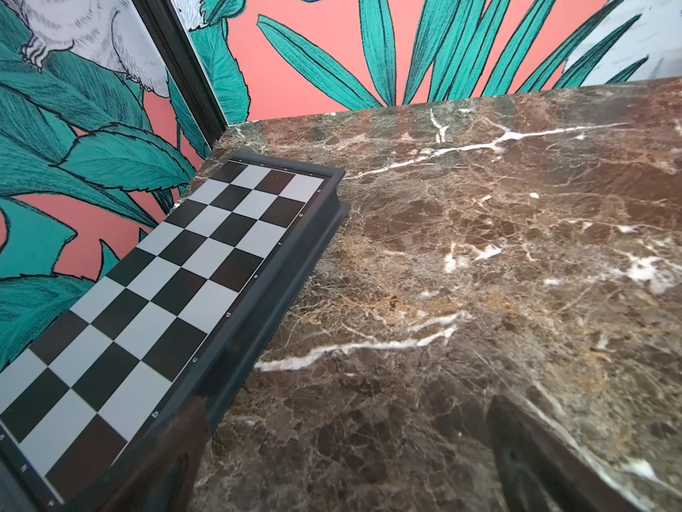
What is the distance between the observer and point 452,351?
0.174m

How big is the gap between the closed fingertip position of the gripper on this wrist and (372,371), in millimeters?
84

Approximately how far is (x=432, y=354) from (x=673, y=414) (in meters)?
0.111

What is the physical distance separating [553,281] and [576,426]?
8.1 centimetres

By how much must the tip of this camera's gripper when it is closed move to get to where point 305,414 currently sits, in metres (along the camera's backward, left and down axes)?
(-0.073, 0.021, 0.038)

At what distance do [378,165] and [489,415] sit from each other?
0.801 ft

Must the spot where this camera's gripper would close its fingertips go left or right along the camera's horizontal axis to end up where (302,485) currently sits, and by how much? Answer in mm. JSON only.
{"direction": "left", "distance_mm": 20}

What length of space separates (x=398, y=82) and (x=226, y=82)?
0.820 ft

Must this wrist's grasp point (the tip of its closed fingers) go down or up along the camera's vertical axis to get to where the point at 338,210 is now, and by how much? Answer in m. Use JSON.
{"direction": "up", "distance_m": 0.087}

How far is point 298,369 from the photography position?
18.6 centimetres

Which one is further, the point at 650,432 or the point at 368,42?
the point at 368,42

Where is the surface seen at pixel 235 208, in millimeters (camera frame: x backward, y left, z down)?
(-238, 87, -37)

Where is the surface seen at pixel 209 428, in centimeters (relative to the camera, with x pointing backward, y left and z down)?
(-17.0, 7.6, 9.4)

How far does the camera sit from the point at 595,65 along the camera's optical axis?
0.338 meters

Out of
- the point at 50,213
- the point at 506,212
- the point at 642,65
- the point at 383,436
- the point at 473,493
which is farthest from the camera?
the point at 642,65

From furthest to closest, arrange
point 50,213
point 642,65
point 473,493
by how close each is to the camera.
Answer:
1. point 642,65
2. point 50,213
3. point 473,493

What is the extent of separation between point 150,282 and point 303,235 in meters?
0.112

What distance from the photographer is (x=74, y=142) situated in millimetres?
284

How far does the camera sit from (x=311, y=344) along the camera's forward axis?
0.639 feet

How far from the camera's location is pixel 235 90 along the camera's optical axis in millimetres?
425

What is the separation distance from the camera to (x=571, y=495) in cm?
6.2

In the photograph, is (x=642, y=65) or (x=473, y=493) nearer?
(x=473, y=493)

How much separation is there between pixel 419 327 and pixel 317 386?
0.072 m

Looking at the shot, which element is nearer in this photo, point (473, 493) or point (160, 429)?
point (160, 429)

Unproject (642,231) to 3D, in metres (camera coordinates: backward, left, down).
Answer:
(-0.196, -0.209, -0.016)

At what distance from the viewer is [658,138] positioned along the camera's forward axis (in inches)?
9.67

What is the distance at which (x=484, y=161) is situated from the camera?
270 millimetres
